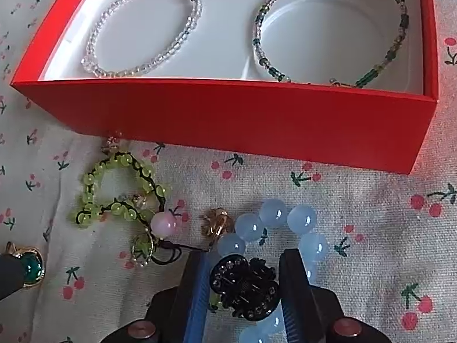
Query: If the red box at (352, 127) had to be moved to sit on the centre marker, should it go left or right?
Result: left
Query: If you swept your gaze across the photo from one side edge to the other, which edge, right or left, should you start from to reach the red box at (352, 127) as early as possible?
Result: right
